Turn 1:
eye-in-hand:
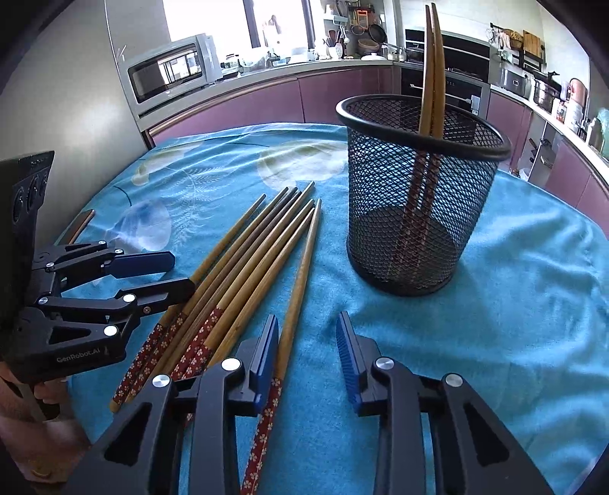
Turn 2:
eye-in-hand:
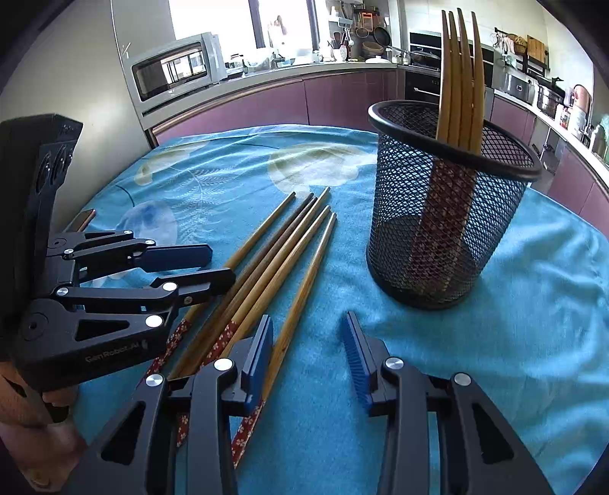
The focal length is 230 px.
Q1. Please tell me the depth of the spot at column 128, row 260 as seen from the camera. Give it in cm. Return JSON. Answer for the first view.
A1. {"value_cm": 14.1}

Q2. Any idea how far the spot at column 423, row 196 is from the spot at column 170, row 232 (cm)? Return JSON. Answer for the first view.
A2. {"value_cm": 22.1}

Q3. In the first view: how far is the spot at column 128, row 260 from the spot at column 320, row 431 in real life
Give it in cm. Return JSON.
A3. {"value_cm": 17.3}

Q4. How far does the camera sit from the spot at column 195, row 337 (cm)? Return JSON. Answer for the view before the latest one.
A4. {"value_cm": 12.8}

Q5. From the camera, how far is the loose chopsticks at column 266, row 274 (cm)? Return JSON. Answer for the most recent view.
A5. {"value_cm": 15.2}

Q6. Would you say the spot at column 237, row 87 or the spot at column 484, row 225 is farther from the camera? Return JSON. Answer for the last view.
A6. {"value": "spot at column 237, row 87"}

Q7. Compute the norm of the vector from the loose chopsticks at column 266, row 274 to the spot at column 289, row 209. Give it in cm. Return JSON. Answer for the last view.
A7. {"value_cm": 7.4}

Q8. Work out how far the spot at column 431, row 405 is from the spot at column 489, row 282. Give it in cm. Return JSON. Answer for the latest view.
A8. {"value_cm": 11.4}

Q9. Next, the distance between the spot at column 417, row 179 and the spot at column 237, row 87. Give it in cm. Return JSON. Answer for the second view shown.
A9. {"value_cm": 86.5}

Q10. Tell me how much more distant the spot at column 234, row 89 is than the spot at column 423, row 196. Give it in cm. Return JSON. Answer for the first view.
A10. {"value_cm": 56.7}

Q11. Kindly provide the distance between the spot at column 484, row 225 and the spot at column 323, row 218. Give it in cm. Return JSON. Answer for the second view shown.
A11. {"value_cm": 12.6}

